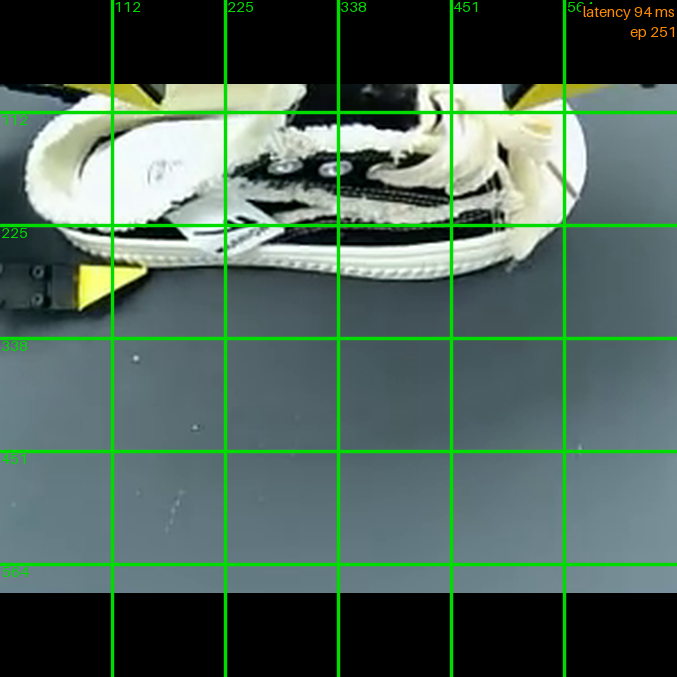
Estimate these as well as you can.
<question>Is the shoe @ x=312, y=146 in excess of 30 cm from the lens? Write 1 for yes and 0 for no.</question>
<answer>0</answer>
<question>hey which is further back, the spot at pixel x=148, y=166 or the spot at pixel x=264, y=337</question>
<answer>The spot at pixel x=264, y=337.</answer>
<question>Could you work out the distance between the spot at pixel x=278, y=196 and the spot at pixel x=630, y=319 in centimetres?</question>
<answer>21.4 cm.</answer>
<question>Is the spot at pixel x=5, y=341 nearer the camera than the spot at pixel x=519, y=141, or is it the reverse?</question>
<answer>The spot at pixel x=519, y=141.</answer>
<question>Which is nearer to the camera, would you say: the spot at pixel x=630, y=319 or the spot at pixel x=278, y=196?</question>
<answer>The spot at pixel x=278, y=196.</answer>
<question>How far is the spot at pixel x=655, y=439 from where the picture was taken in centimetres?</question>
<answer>24.6 cm.</answer>
